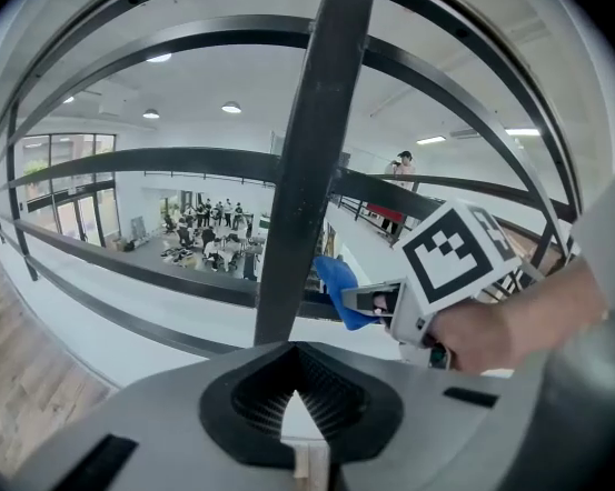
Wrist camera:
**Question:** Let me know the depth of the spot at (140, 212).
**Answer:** approximately 5.31 m

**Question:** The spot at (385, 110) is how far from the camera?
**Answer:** approximately 4.34 m

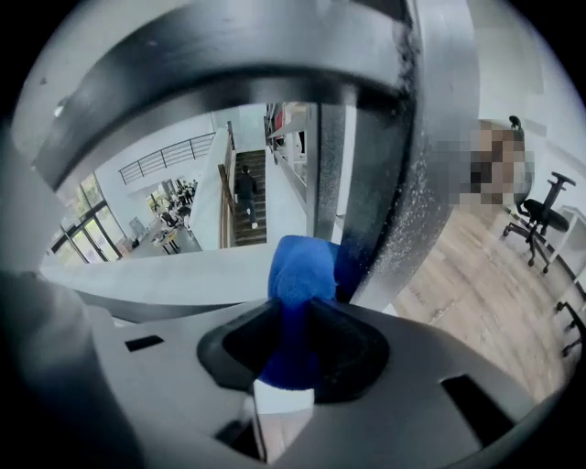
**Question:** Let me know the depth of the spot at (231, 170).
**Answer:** approximately 4.38 m

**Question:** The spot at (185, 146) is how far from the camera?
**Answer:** approximately 4.38 m

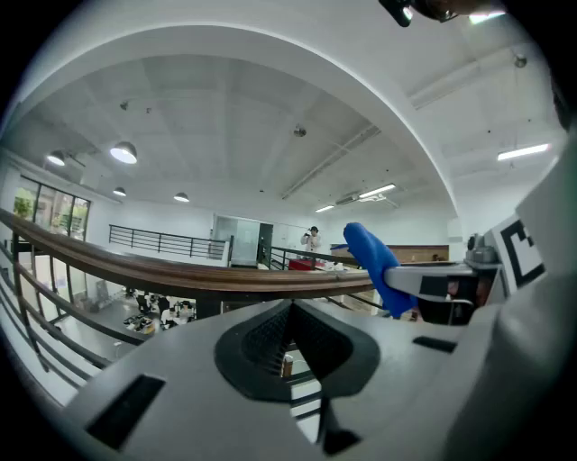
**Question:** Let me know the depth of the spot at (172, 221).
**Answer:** approximately 5.07 m

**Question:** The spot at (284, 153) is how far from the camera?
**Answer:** approximately 3.59 m

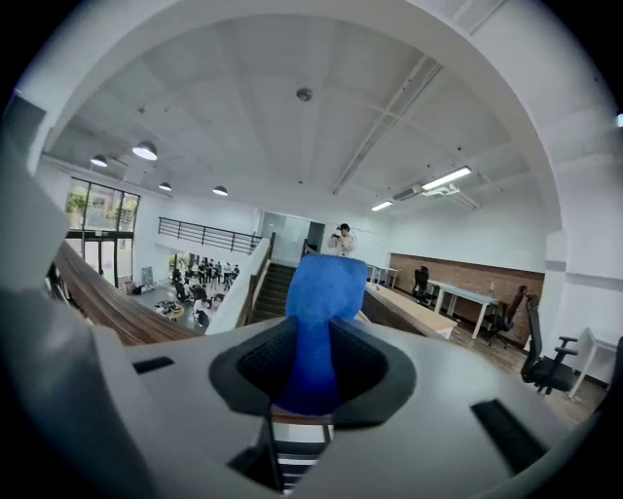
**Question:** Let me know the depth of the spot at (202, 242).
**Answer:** approximately 5.84 m

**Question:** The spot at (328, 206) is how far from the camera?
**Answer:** approximately 6.28 m

